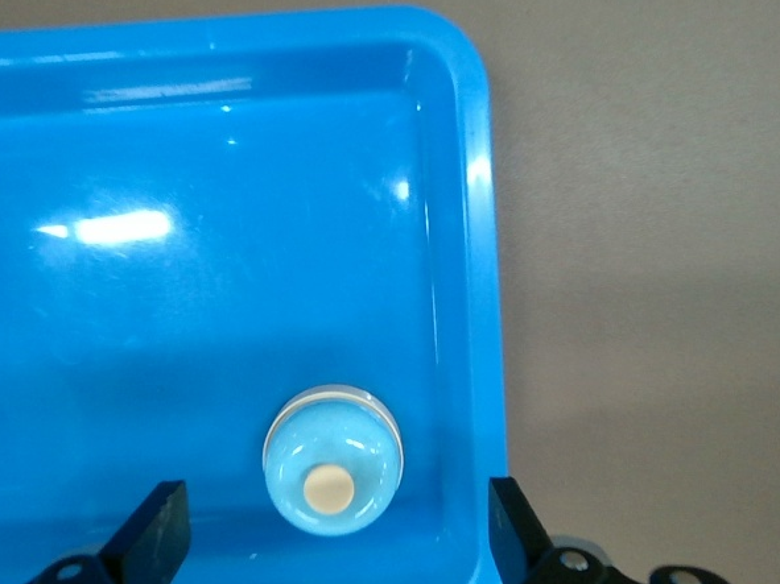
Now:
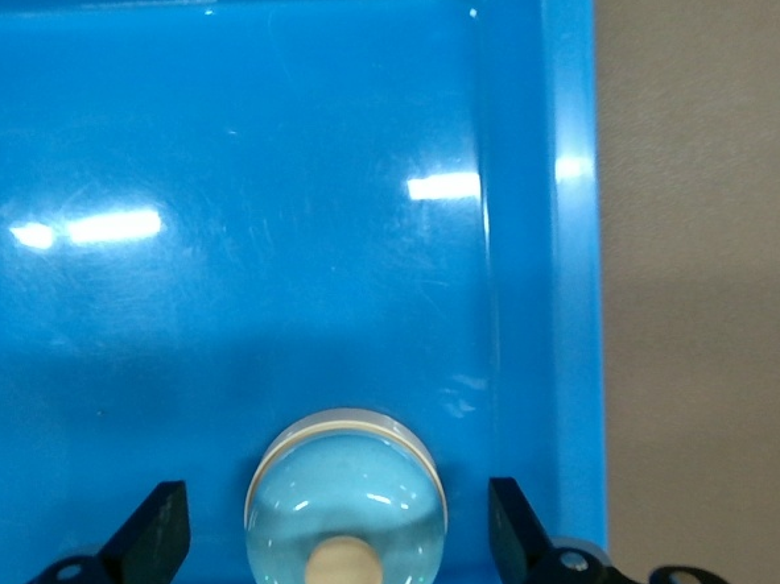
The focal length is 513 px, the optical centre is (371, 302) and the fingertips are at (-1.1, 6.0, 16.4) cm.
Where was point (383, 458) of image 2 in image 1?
[358, 417]
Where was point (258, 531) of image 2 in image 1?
[272, 467]
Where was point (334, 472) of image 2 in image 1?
[324, 426]
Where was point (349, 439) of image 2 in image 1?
[334, 405]
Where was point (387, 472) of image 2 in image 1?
[360, 426]
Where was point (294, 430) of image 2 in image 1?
[297, 398]
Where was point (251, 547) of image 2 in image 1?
[268, 476]
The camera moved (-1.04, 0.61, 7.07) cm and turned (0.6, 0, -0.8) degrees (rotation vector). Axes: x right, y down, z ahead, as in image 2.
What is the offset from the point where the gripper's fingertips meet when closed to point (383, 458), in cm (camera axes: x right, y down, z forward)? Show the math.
In image 1: (358, 417)
Lens distortion: small
Corrected for the turn = (358, 417) rotated by (-0.6, 0, 0.8) degrees = (356, 422)
Parallax in y = 422 - 458 = -36 px
Pixels from centre = 422 - 302 = 120 px
Depth = (focal length * move down - pixels from centre * move ahead) / parallax = (513 * 0.61 - 120 * 7.07) / (-36) = (312.93 - 848.4) / (-36) = -535.47 / (-36) = 14.9 cm
Right of the camera = (x - centre x) * depth / focal length = (383 - 371) * 14.9 / 513 = 0.3 cm
Down from the camera = (y - centre y) * depth / focal length = (458 - 302) * 14.9 / 513 = 4.5 cm
From the fingertips = (right, down, depth) - fingertips = (0.3, 4.5, 14.9) - (-1.1, 6.0, 16.4) = (1.4, -1.5, -1.5) cm
Between the fingers? maybe
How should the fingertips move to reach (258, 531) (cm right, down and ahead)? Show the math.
In image 1: (272, 467)
Lens distortion: small
Corrected for the turn = (272, 467) rotated by (-0.6, 0, 0.8) degrees = (269, 472)
Parallax in y = 472 - 531 = -59 px
Pixels from centre = 472 - 302 = 170 px
Depth = (focal length * move down - pixels from centre * move ahead) / parallax = (513 * 0.61 - 170 * 7.07) / (-59) = (312.93 - 1201.9) / (-59) = -888.97 / (-59) = 15.1 cm
Right of the camera = (x - centre x) * depth / focal length = (258 - 371) * 15.1 / 513 = -3.3 cm
Down from the camera = (y - centre y) * depth / focal length = (531 - 302) * 15.1 / 513 = 6.7 cm
From the fingertips = (right, down, depth) - fingertips = (-3.3, 6.7, 15.1) - (-1.1, 6.0, 16.4) = (-2.2, 0.7, -1.3) cm
Between the fingers? maybe
